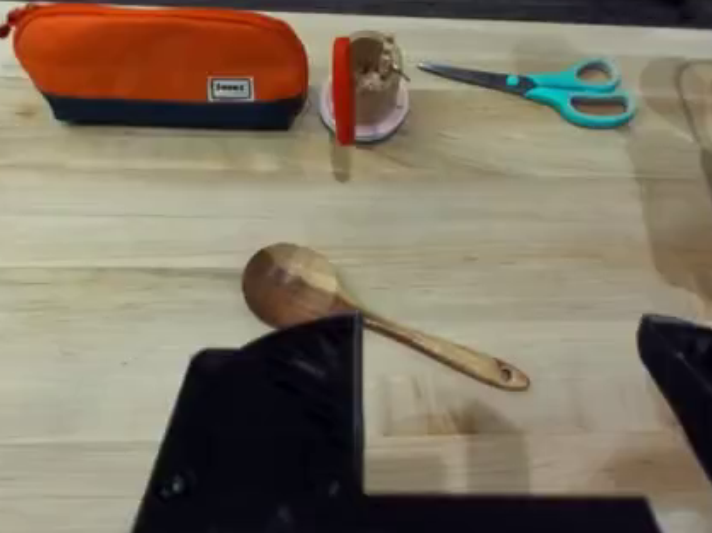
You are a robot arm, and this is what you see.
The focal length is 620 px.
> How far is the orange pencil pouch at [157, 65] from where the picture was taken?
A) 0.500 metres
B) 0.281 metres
A)
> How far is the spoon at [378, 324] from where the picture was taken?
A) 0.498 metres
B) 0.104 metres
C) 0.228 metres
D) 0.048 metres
A)
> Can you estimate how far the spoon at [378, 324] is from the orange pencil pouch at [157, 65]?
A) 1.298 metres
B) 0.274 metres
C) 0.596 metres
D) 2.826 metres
B)
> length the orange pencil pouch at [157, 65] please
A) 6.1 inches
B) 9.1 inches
B)
